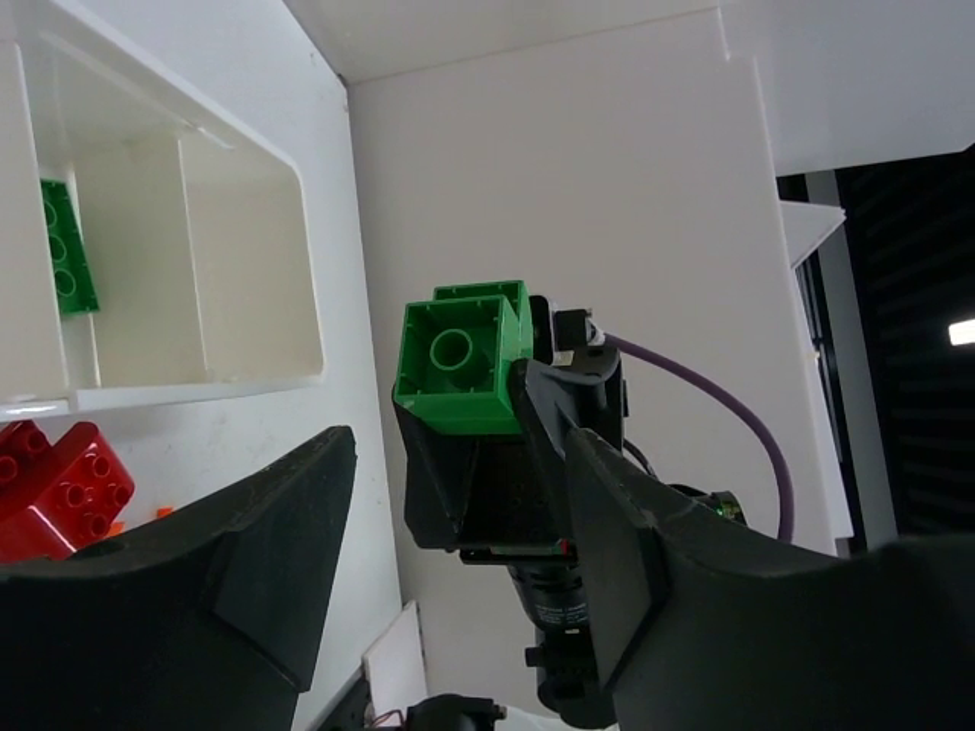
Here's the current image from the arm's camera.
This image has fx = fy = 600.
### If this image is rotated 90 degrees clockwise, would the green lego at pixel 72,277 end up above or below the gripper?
above

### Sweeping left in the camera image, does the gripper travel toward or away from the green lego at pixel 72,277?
toward

